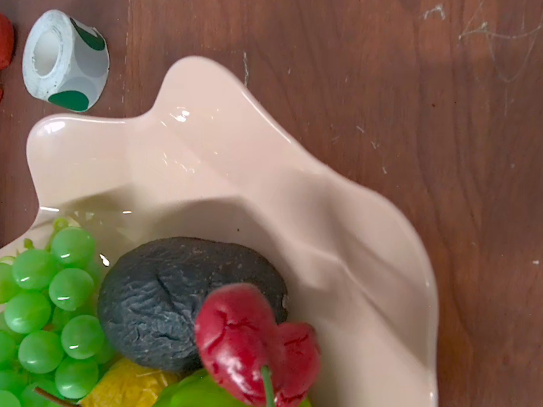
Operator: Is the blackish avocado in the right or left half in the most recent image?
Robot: left
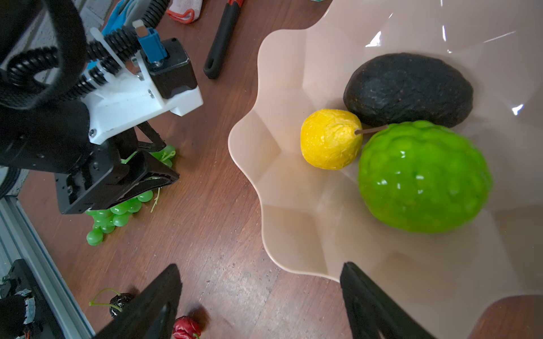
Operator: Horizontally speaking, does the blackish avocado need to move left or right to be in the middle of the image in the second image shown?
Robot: left
